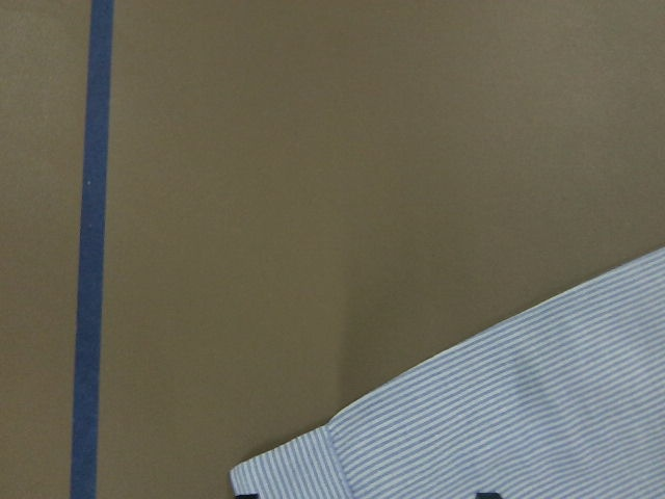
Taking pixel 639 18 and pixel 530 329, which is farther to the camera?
pixel 639 18

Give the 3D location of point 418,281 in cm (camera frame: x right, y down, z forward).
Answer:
(3.6, 1.2, 20.6)

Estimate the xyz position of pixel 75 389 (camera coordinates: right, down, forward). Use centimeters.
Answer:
(-10.3, 5.5, 19.2)

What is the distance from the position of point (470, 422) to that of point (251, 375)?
0.296 ft

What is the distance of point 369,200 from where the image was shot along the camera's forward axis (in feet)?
0.689

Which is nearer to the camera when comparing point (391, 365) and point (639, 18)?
point (391, 365)

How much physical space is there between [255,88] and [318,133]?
3.5 cm

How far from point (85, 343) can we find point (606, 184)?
0.234 metres

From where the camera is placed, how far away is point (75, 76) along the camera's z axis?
8.31 inches

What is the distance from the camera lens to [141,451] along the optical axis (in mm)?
191

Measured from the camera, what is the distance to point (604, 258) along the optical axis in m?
0.212

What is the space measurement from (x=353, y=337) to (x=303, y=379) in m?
0.027

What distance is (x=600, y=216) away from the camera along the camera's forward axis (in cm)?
21.4

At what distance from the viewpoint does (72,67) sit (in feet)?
0.694

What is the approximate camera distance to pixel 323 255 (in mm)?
206

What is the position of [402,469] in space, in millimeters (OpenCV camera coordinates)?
(27, 85, 189)

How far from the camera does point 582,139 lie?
219 mm

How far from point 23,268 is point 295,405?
0.411 feet

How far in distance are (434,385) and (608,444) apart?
0.075 m

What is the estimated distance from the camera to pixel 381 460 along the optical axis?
0.190 metres

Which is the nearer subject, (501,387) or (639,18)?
(501,387)
